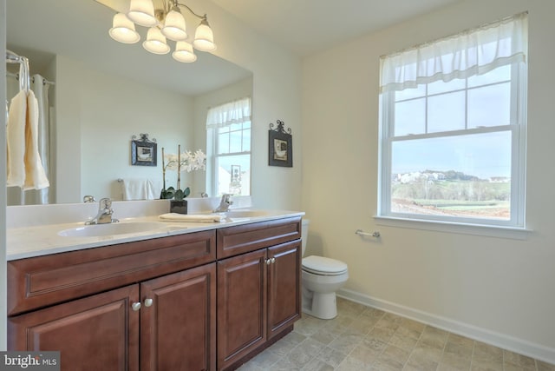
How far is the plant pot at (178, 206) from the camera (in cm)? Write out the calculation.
Edge pixels: (169, 207), (187, 206)
True size ≈ 11.7 cm
Apparent size = √((187 − 169)² + (207 − 206)²) = 18 px
Focal length ≈ 270 px
Distance = focal length × true size / apparent size = 270 × 11.7 / 18 = 175.5 cm
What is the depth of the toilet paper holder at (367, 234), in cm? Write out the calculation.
Edge pixels: (354, 232), (380, 235)
True size ≈ 23.8 cm
Apparent size = √((380 − 354)² + (235 − 232)²) = 26 px
Distance = focal length × true size / apparent size = 270 × 23.8 / 26 = 247.2 cm
